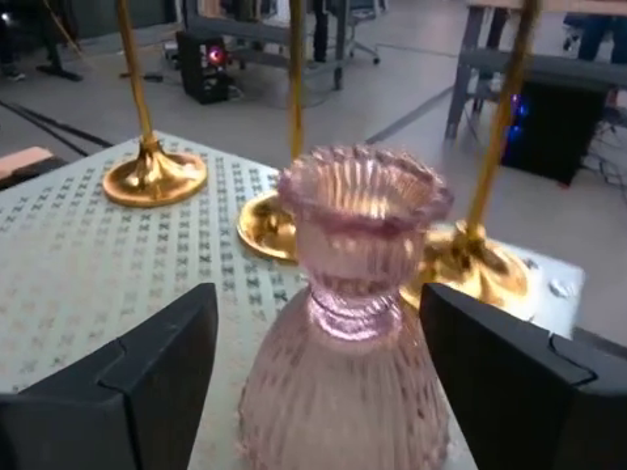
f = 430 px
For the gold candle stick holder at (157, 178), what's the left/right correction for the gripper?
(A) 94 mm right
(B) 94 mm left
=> B
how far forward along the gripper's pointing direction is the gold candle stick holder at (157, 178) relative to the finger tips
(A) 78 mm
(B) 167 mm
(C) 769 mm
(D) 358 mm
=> B
